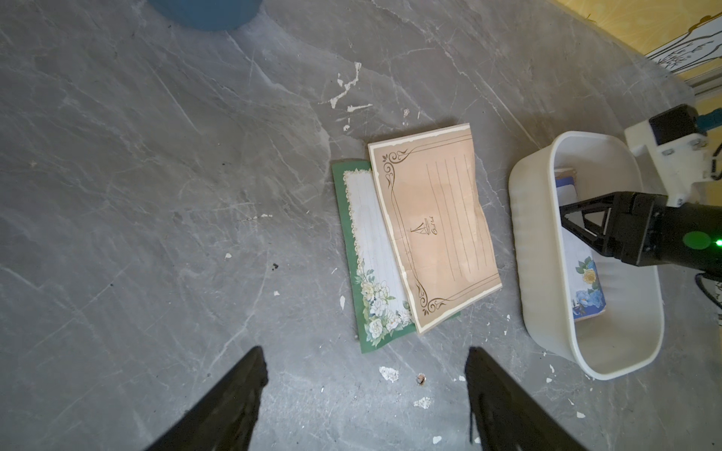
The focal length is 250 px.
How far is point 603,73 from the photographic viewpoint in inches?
16.73

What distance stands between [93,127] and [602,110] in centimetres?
64.4

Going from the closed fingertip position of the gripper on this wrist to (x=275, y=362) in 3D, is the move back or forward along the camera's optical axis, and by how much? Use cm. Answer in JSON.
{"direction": "forward", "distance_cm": 11.4}

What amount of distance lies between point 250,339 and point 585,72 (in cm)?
58.9

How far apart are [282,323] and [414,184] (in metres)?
0.18

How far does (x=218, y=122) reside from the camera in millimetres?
216

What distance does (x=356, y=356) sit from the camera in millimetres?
232

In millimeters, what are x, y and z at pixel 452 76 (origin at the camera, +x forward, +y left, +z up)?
(311, -110, 164)

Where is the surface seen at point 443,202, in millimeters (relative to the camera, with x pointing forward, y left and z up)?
(276, -89, 16)

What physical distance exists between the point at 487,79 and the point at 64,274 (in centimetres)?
45.2

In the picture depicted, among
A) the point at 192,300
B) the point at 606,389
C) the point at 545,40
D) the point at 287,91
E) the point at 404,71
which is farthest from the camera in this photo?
the point at 545,40

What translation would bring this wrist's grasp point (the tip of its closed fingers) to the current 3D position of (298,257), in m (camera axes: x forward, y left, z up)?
(0.130, 0.057, 0.018)

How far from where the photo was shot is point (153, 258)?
190mm

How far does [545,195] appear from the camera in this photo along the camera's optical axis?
26.1 cm

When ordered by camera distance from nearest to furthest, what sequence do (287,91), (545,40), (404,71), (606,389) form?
(287,91) < (404,71) < (606,389) < (545,40)

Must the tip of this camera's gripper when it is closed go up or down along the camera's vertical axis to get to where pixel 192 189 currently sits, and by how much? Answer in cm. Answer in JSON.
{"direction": "up", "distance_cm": 7.2}

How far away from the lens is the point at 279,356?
8.31 inches

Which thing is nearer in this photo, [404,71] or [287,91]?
[287,91]

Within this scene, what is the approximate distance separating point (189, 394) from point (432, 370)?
21.4cm

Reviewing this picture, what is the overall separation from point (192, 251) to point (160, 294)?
1.38 inches

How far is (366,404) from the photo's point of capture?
0.758 feet

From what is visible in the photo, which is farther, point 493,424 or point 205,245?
point 205,245

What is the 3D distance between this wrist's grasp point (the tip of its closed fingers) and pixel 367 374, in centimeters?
16.3

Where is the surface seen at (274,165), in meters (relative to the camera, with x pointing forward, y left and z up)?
(0.227, 0.079, 0.045)

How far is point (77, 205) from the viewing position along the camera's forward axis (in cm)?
17.9

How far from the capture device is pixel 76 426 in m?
0.17

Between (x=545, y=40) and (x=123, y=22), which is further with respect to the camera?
(x=545, y=40)
